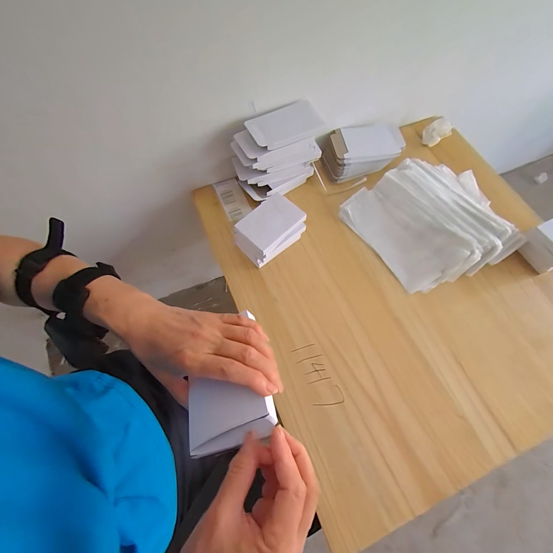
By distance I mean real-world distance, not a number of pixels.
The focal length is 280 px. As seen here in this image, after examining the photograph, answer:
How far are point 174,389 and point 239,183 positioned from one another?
52.4 centimetres

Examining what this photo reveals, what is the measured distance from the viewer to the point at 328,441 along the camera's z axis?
0.481 meters

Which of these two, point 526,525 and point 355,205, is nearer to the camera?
point 355,205

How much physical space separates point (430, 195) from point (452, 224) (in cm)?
7.9

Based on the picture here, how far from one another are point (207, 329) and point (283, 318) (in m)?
0.308

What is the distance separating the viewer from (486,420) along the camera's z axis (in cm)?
50.6

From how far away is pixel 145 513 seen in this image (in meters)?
0.336

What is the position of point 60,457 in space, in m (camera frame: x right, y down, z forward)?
(-0.195, 0.163, 0.256)

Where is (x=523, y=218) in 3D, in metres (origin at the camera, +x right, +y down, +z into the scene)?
(0.601, -0.142, 0.690)

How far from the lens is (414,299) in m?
0.591

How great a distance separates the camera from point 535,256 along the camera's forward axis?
58.2cm

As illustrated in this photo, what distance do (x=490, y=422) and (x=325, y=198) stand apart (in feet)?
1.805

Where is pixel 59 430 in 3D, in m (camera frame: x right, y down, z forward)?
(-0.200, 0.142, 0.261)

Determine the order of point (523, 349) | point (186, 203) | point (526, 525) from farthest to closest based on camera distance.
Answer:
1. point (526, 525)
2. point (186, 203)
3. point (523, 349)

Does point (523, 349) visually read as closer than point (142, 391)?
No

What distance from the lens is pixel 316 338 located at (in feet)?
1.841

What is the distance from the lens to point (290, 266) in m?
0.618

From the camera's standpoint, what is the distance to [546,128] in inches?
42.58

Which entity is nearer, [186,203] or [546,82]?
[186,203]

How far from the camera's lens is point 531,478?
82.5 cm

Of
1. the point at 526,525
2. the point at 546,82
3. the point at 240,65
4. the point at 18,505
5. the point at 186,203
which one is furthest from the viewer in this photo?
the point at 546,82

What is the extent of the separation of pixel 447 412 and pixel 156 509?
0.481 meters

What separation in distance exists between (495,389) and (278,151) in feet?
2.037
